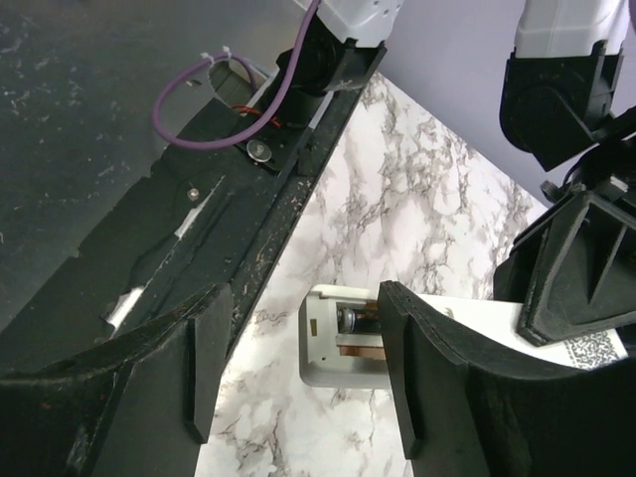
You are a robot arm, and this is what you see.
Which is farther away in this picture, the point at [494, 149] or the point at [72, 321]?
the point at [494, 149]

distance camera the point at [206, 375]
11.3 centimetres

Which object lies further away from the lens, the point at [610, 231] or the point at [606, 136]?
the point at [606, 136]

